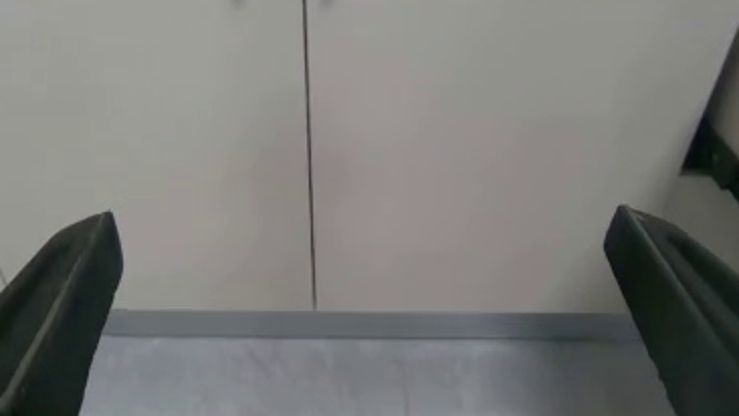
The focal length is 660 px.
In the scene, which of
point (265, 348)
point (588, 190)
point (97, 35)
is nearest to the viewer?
point (97, 35)

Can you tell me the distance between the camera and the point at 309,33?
2.182 feet

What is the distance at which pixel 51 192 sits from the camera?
2.499 feet

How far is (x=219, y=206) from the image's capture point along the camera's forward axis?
794mm

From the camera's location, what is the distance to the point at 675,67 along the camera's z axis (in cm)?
71.0

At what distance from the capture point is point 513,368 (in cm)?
99.7

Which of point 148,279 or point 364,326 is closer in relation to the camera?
point 148,279

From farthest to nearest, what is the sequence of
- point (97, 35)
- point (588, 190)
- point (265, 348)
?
point (265, 348) > point (588, 190) > point (97, 35)

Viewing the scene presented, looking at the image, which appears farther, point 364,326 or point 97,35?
point 364,326

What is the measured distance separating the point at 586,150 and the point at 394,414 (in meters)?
0.45

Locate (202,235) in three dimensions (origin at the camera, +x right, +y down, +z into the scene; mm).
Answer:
(-212, 35, 820)

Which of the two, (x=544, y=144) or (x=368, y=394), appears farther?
(x=368, y=394)

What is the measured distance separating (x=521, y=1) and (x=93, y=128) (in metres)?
0.47

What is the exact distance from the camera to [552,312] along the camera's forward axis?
3.087ft

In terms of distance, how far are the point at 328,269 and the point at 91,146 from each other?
33.5 cm

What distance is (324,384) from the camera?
0.96 metres

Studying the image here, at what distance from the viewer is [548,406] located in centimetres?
94.3

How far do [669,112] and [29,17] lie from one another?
67.7 cm

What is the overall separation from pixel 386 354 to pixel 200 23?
57.9 cm

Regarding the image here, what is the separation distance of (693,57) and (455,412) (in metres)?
0.55

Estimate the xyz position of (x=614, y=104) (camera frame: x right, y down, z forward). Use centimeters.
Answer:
(26.4, -11.1, 73.2)

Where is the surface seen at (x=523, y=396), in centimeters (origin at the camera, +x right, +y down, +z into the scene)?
(22.8, 27.9, 95.7)

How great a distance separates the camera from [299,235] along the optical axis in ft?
2.72
